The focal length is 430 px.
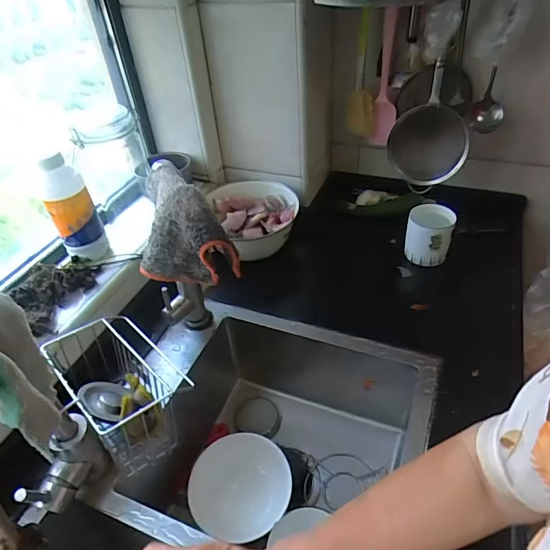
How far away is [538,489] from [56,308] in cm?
61.2

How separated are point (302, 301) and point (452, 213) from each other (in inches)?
12.20

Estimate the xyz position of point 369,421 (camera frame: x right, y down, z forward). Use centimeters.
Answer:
(16.6, 25.7, 75.0)

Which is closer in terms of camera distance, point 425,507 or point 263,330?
point 425,507

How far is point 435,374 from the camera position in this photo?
0.611 m

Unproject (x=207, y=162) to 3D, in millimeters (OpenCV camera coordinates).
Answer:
(-145, -242, 914)

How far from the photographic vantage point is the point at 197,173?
87.5 centimetres

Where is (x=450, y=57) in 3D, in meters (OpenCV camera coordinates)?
(0.293, -0.363, 0.712)

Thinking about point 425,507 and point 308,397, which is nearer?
point 425,507

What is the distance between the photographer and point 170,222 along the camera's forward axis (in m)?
0.484

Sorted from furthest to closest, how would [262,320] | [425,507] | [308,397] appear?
[308,397]
[262,320]
[425,507]

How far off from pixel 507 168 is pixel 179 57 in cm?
65.8

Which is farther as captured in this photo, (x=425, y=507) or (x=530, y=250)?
(x=530, y=250)

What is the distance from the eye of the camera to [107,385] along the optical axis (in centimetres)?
59.2

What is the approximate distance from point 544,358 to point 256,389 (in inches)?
19.25

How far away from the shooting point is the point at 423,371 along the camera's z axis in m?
0.622

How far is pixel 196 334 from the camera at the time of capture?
0.704m

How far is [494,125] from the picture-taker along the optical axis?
0.761 meters

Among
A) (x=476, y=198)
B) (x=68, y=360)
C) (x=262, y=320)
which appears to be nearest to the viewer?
(x=68, y=360)

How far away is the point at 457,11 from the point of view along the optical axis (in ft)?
2.123

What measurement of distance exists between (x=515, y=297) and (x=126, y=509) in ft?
2.115

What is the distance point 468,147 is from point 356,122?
0.209 meters

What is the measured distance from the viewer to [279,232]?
2.509 feet
